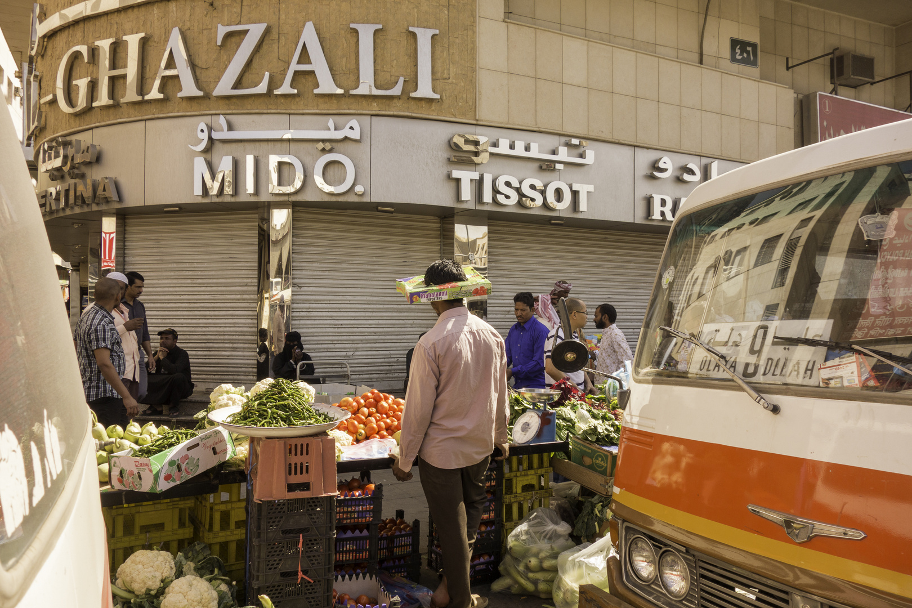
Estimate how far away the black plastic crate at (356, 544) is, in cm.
393.6
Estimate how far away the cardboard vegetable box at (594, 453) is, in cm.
437.5
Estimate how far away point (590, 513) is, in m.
4.523
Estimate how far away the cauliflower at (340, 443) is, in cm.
430.1
